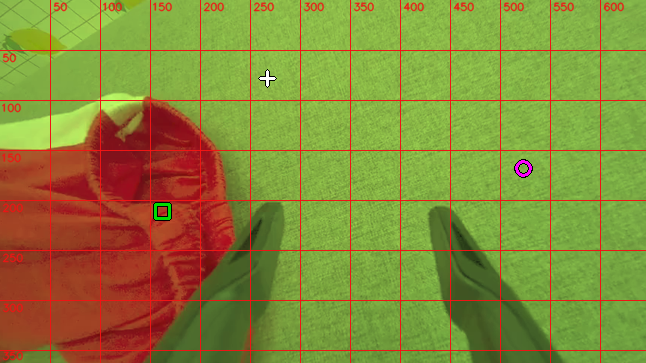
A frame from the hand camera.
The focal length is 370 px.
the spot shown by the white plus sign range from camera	21 cm
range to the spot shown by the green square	16 cm
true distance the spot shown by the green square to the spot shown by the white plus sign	9 cm
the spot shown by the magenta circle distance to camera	14 cm
